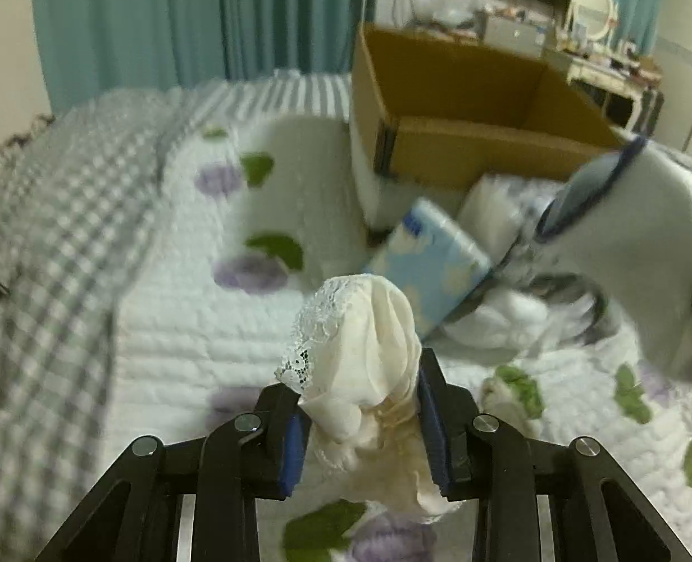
**Now determine: the spot at pixel [348, 518] or the spot at pixel [527, 376], which is farther from the camera?
a) the spot at pixel [348, 518] b) the spot at pixel [527, 376]**
b)

**From the camera's point of view, is the spot at pixel [599, 97] more than 400 cm away?
a) Yes b) No**
b)

**Between the spot at pixel [165, 278] and the spot at pixel [527, 376], what's the distance?
a) 10 cm b) 15 cm c) 24 cm d) 37 cm**
c)

**Estimate the distance from the camera to the spot at pixel [510, 31].
a) 134 cm b) 91 cm**
a)

**Need to know the nearer one: the spot at pixel [126, 301] or the spot at pixel [165, 278].
a) the spot at pixel [165, 278] b) the spot at pixel [126, 301]**
b)

**Give me the range from the camera to the spot at pixel [515, 462].
a) 2 cm b) 3 cm c) 6 cm**
c)

**Straight-line distance, the spot at pixel [126, 301] to the spot at pixel [599, 97]?
a) 286 cm b) 194 cm**
a)

